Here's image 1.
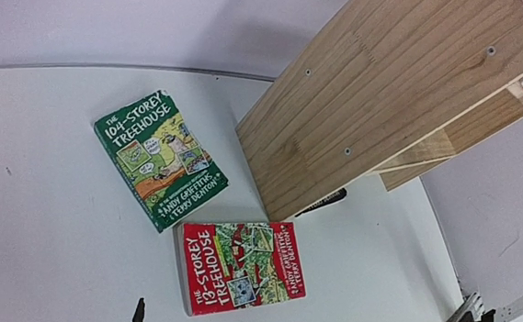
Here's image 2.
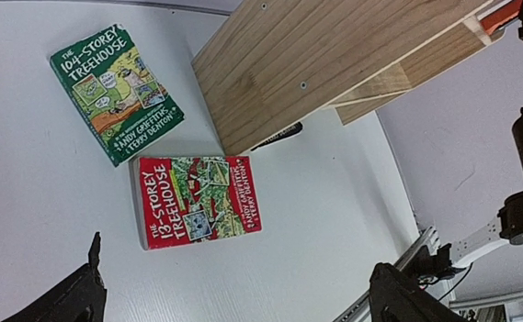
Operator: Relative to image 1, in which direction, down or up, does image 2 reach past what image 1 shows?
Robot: down
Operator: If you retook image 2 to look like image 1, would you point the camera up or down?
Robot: up
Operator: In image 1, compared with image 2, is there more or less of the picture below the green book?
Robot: less
